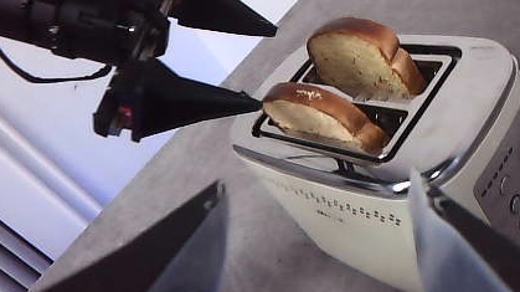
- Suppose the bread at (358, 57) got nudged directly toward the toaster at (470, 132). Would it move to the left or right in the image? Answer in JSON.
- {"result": "right"}
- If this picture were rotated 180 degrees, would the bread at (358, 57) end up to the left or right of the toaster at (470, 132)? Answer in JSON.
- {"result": "right"}
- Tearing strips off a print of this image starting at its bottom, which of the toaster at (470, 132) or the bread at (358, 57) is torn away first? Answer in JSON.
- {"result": "the toaster"}
